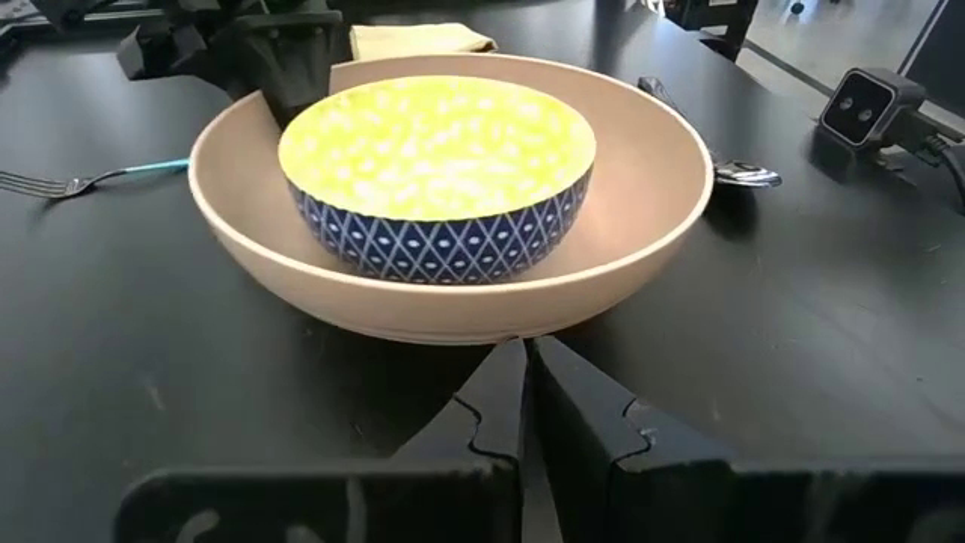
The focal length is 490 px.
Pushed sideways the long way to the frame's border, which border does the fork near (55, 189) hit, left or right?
right
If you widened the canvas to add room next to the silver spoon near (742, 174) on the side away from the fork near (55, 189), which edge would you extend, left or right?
right
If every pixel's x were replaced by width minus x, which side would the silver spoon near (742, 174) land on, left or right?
left
